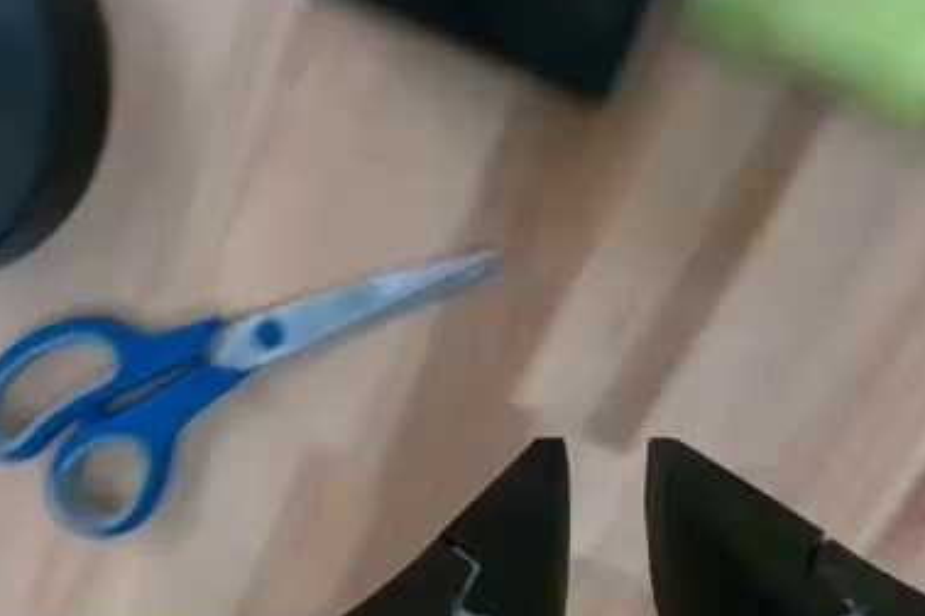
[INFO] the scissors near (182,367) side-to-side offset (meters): 0.14 to the left
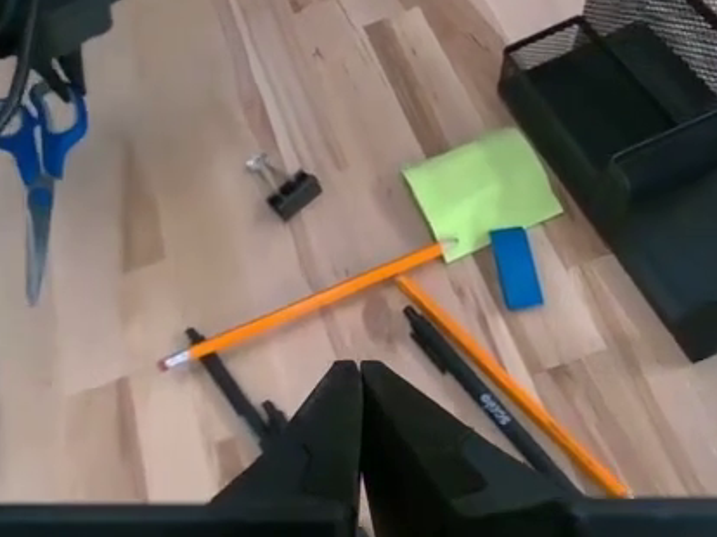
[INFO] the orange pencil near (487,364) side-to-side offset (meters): 0.08 to the right
